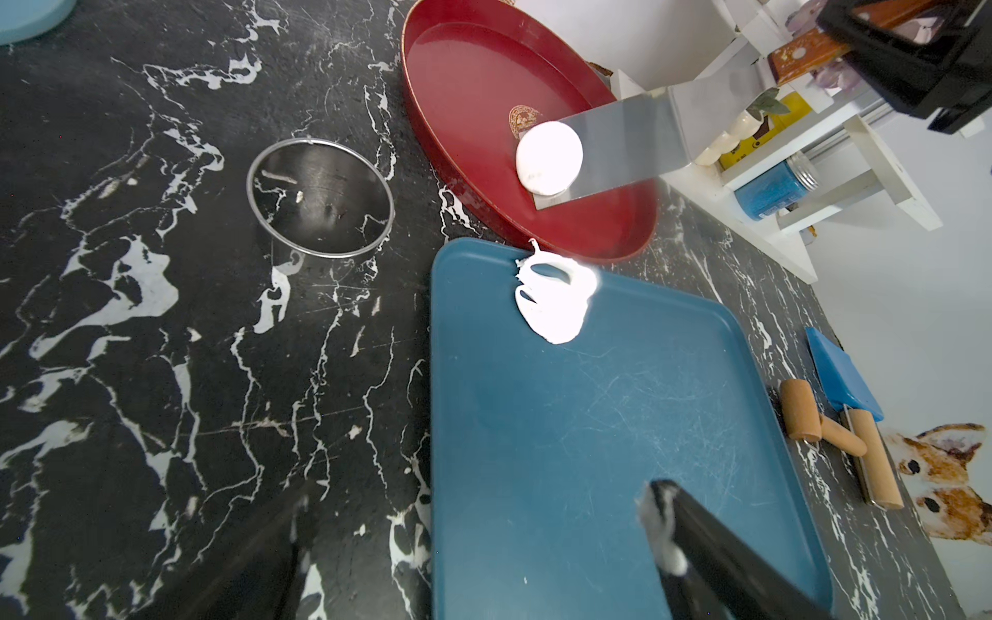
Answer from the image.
Could you tell me the width of the small round white dumpling wrapper? Tell me briefly.
2.4 inches or so.
please estimate depth for the small round white dumpling wrapper
Answer in a sentence.
I'd estimate 12.4 inches.
